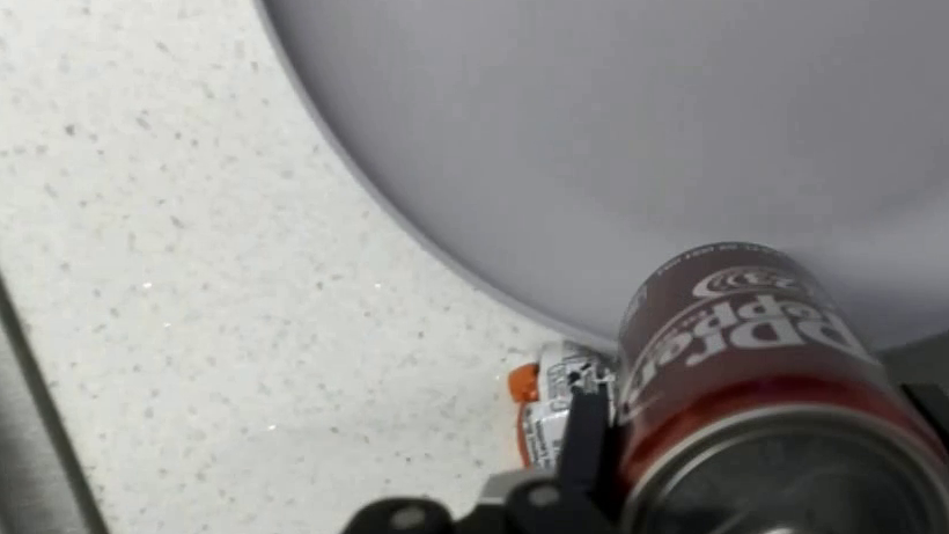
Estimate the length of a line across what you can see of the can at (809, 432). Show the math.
Actual size ≈ 4.9 cm
Edge pixels: (624, 444), (928, 425)
Size in the image = √((928 − 624)² + (444 − 425)²) = 305 px
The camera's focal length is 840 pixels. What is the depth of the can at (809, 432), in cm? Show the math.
Depth = focal length × actual size ÷ size in the image = 840 × 4.9 ÷ 305 = 13.5 cm
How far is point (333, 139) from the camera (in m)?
0.217
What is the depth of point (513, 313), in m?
0.249
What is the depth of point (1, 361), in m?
0.261
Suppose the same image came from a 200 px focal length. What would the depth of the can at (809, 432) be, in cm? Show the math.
Depth = focal length × actual size ÷ size in the image = 200 × 4.9 ÷ 305 = 3.2 cm
